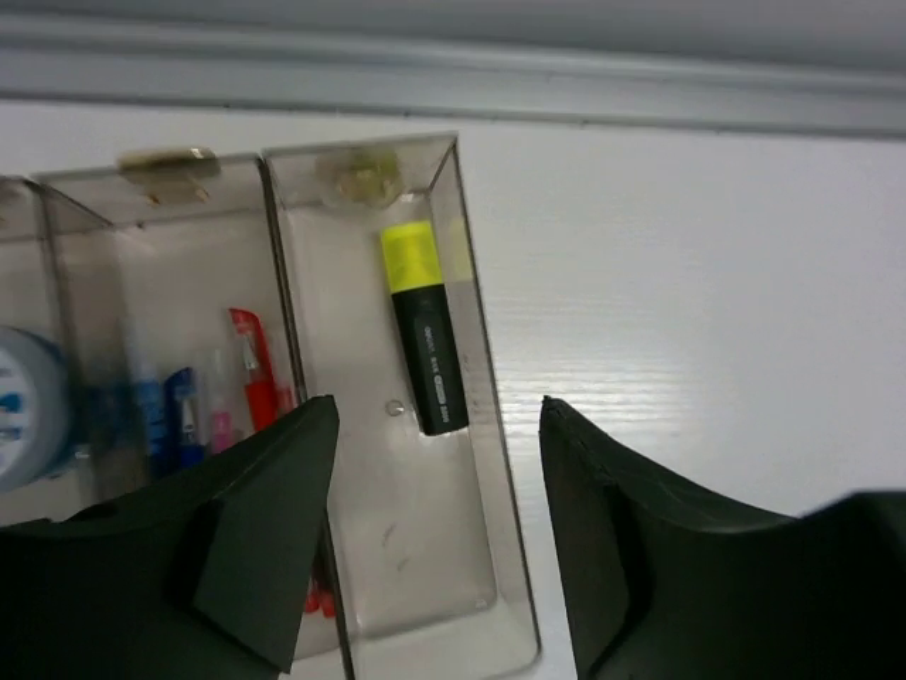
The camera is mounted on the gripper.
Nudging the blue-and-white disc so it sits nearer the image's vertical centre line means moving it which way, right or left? right
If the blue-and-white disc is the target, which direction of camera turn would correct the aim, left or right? left
